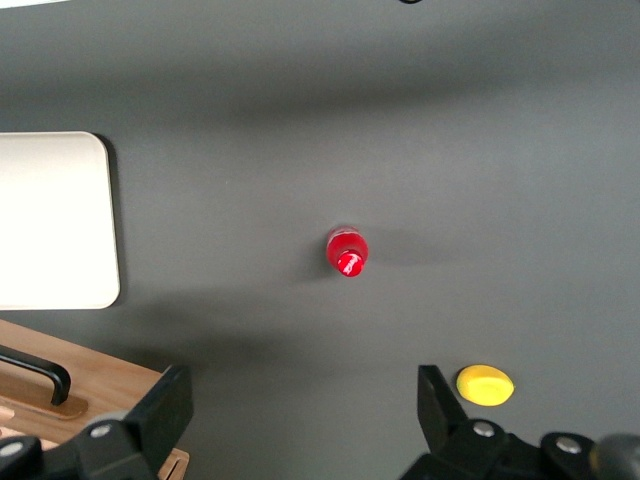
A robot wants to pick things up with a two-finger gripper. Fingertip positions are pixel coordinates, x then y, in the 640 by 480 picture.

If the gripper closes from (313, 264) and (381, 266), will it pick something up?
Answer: Yes

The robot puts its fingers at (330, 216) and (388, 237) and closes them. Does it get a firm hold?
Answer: No

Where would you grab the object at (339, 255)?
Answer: [[324, 244], [372, 268]]

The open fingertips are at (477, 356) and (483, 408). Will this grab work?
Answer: Yes

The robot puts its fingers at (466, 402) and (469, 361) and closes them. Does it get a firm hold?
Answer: Yes

